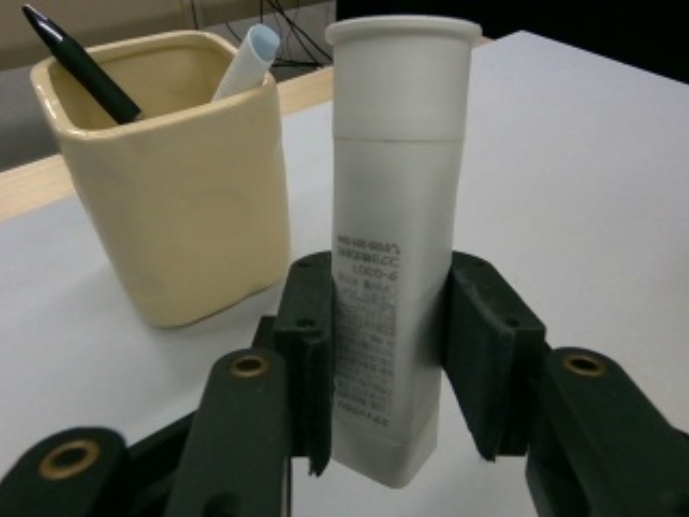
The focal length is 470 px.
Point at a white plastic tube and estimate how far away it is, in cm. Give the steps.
Position in the image: (395, 248)
Edge pixels: (330, 252), (451, 252)
Size in pixels = 451 - 330 = 121 px
Physical size ≈ 2.4 cm
Depth = focal length * physical size / size in pixels = 470 * 2.4 / 121 = 9.3 cm
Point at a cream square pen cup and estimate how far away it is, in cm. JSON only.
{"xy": [173, 203], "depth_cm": 18.0}
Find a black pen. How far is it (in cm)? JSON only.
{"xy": [76, 59], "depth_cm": 19.2}
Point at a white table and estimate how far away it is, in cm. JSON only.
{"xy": [647, 194], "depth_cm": 33.5}
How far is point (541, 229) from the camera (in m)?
0.307
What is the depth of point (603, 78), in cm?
47.0
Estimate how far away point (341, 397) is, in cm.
9.8
